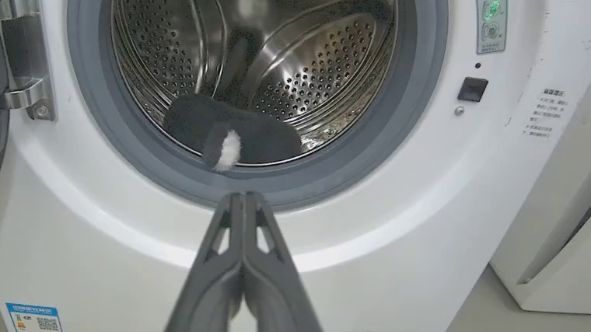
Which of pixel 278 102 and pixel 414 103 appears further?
pixel 278 102

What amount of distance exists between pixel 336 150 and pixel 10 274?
16.93 inches

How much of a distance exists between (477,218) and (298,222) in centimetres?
19.9

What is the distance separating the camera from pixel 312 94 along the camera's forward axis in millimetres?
785

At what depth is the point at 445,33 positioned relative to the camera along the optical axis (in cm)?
35.9

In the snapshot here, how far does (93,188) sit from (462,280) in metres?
0.458

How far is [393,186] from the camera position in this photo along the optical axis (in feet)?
1.438

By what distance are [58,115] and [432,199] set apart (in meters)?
0.405

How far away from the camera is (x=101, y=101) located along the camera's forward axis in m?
0.356

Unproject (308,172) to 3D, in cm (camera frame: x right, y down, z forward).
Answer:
(1.3, 0.8, 45.1)

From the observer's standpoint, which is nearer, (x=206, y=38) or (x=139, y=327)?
(x=139, y=327)

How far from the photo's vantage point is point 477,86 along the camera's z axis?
0.388 m

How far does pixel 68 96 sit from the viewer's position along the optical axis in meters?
0.352

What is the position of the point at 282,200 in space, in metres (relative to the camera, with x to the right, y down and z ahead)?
(-0.016, 0.040, 0.429)

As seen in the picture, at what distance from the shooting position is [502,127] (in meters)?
0.395

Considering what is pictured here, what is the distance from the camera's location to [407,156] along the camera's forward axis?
42.2 centimetres

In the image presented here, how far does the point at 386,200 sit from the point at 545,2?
0.231 meters

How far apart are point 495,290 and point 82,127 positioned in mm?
891

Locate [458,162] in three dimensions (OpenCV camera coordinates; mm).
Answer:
(171, -4, 426)

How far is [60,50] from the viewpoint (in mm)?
332

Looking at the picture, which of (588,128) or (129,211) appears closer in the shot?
(129,211)
